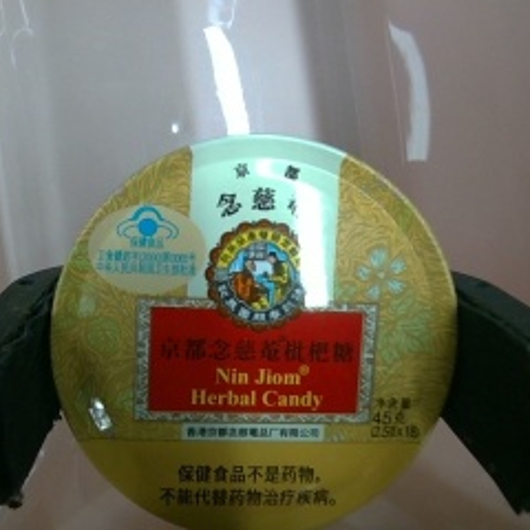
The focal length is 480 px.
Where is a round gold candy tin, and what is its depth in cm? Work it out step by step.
Location: (252, 325)
Edges: (51, 331), (453, 331)
Span in the image = 453 - 51 = 402 px
True span ≈ 6.7 cm
Distance = focal length · true span / span in the image = 480 · 6.7 / 402 = 8.0 cm
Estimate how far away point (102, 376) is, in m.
0.08
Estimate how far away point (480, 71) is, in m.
0.20
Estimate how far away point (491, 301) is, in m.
0.08
